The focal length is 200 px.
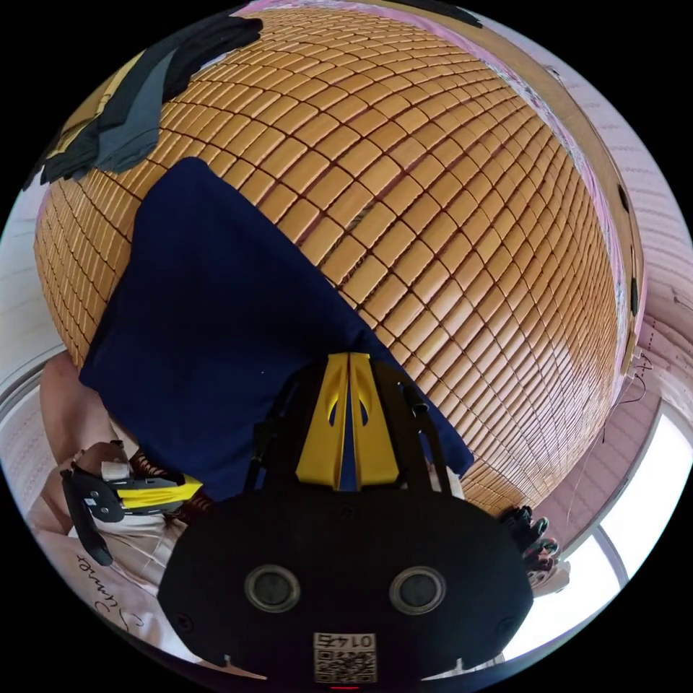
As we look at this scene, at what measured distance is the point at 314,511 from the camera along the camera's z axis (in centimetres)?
4.4

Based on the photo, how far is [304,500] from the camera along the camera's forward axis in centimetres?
4.6

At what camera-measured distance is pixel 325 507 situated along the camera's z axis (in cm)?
4.5
